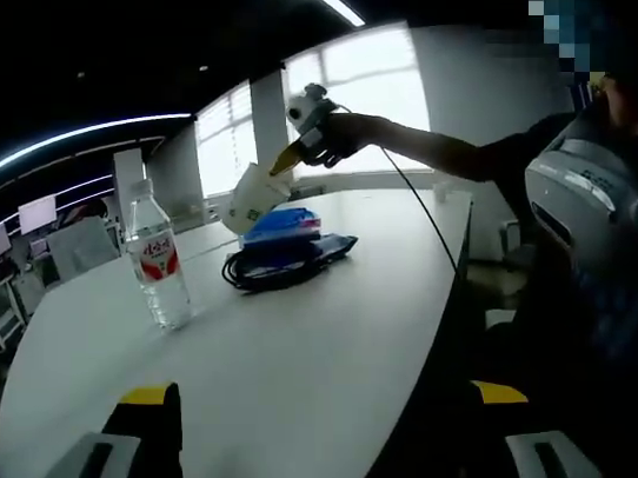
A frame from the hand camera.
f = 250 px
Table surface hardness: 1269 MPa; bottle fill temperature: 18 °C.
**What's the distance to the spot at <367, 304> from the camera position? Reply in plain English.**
The range from the camera to the spot at <367, 304> is 265mm.

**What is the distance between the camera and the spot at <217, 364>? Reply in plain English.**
The depth of the spot at <217, 364> is 188mm.

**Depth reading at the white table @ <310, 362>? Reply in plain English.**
The depth of the white table @ <310, 362> is 185mm.

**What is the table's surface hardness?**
The table's surface hardness is 1269 MPa.

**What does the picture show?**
It shows a person reaching across a white table to hold a white cup-like object near a blue package and a clear bottle.

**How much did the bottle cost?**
The photo can't tell me what the bottle cost.

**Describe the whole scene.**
A large white table stands in a room with bright windows and a dark ceiling with strip lights. On it are a clear plastic bottle with a red label, a blue package and a dark coiled cable. A person at the right reaches over the table with a device on their hand, holding a white cup-like object.

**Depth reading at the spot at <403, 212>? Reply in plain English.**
The distance between the lens and the spot at <403, 212> is 813mm.

